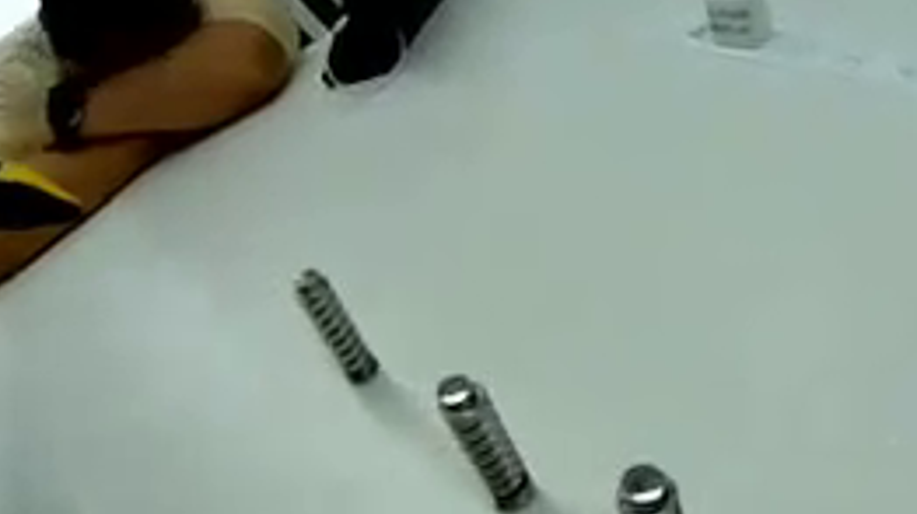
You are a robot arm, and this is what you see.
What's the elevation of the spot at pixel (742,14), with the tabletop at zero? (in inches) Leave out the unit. 1.1
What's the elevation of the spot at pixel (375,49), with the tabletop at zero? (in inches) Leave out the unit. 0.7
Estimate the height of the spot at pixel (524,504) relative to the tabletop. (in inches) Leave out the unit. 0.0
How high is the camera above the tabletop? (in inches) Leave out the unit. 8.1
